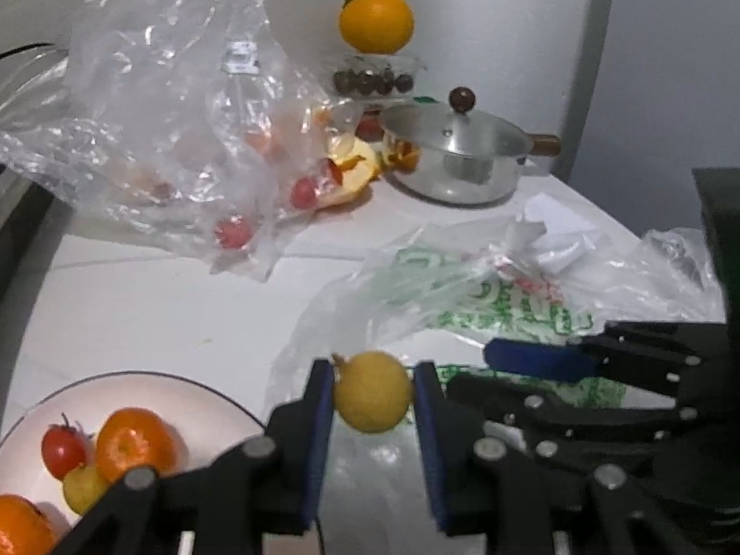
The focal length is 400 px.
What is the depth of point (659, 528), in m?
0.046
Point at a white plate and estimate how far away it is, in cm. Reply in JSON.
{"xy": [205, 418], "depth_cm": 17.2}
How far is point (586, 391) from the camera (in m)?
0.220
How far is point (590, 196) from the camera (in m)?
0.596
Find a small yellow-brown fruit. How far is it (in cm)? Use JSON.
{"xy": [375, 389], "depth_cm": 11.0}
